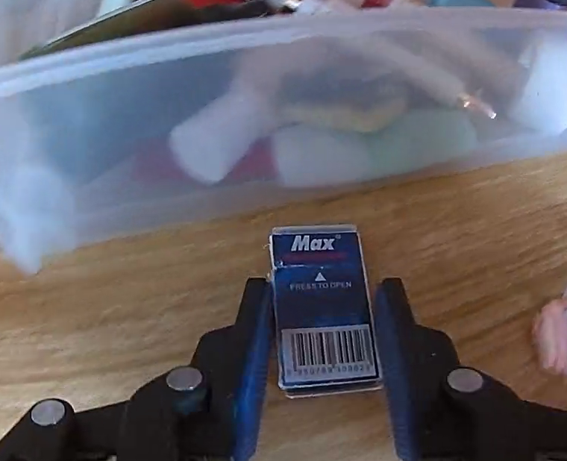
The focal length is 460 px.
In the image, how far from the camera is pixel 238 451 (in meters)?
0.071

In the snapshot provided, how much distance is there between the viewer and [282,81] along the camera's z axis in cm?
9.5

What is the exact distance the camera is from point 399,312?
102 mm

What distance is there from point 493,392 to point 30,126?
104 millimetres

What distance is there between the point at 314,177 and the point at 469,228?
5.8cm

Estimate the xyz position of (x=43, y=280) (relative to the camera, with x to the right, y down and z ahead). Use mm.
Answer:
(-77, 18, 133)

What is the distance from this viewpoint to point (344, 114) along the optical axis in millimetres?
113

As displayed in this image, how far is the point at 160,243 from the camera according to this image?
0.142 m

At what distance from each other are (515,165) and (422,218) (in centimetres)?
5.1

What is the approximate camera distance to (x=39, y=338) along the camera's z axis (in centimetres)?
12.4

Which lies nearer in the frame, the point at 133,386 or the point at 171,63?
the point at 171,63

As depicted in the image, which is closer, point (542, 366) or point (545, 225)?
point (542, 366)

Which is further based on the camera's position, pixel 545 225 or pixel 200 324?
pixel 545 225

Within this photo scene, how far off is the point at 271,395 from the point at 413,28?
0.100m

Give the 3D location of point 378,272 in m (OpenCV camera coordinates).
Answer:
(0.029, 0.013, 0.141)

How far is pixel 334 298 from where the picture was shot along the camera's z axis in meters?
0.124

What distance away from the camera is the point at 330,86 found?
0.331 feet

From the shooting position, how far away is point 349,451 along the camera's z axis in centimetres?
11.4

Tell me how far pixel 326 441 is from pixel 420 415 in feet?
0.175

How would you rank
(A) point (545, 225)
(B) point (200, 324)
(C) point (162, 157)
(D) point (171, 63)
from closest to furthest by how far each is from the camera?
1. (D) point (171, 63)
2. (C) point (162, 157)
3. (B) point (200, 324)
4. (A) point (545, 225)

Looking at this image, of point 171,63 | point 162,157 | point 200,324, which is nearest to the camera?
point 171,63

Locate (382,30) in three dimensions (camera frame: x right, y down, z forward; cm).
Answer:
(2.0, -4.1, 8.7)

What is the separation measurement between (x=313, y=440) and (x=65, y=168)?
0.095 m
